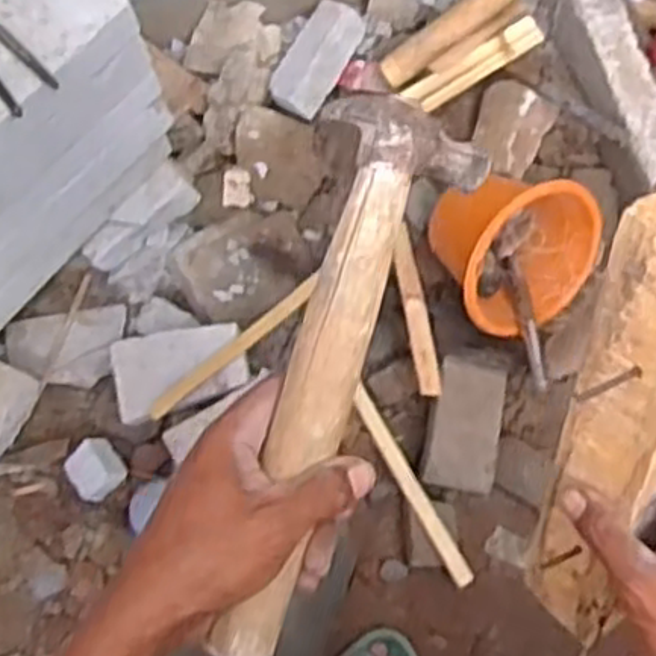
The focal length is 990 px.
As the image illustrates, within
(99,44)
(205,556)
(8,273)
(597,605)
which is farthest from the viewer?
(8,273)

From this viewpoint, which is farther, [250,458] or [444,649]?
[444,649]

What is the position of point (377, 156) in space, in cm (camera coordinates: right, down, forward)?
(2.5, -8.5, 48.5)

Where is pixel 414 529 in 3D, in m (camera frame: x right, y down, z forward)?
(0.129, 0.300, 1.531)

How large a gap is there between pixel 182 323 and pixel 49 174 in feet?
1.284

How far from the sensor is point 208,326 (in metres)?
1.578

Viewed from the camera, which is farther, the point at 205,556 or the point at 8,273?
the point at 8,273

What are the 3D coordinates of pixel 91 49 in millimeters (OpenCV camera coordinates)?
(-279, -328, 1127)

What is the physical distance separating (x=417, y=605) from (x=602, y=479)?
3.371 ft

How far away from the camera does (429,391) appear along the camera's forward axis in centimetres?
146.4

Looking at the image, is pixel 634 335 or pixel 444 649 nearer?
pixel 634 335

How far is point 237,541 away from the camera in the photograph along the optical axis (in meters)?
0.454

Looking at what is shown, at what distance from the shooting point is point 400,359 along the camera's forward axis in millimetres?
1549

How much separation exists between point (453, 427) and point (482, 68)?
23.37 inches

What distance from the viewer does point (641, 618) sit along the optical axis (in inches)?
20.45

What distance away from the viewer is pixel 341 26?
1628mm

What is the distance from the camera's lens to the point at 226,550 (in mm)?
453

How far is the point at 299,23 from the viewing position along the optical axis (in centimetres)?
173.4

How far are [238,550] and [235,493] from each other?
0.026m

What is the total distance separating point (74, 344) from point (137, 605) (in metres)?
1.166

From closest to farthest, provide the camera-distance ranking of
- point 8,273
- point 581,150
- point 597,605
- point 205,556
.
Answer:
point 205,556 < point 597,605 < point 8,273 < point 581,150

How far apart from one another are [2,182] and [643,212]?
0.916 meters

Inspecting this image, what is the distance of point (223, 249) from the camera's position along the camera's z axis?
1592mm
